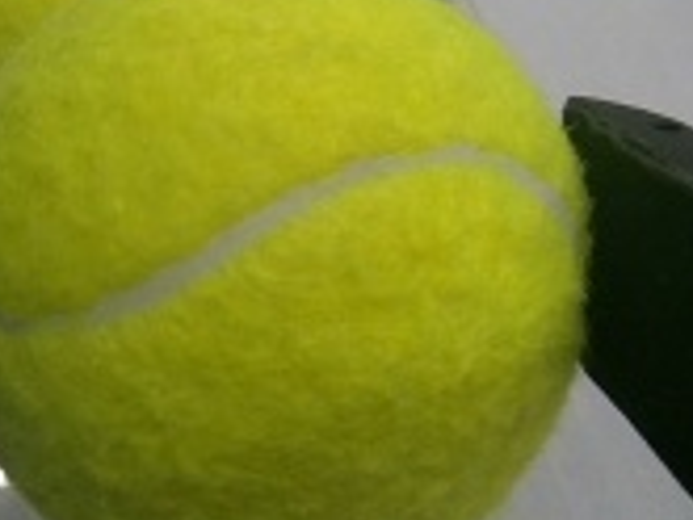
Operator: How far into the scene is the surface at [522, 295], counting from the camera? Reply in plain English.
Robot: From the viewpoint of this photo, the surface at [522, 295] is 7.0 cm away.
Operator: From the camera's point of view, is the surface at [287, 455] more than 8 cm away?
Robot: no
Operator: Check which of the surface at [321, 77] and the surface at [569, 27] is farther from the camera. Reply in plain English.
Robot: Between the surface at [321, 77] and the surface at [569, 27], the object deeper in the scene is the surface at [569, 27].
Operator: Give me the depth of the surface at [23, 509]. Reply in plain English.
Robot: The distance between the lens and the surface at [23, 509] is 16.8 cm.
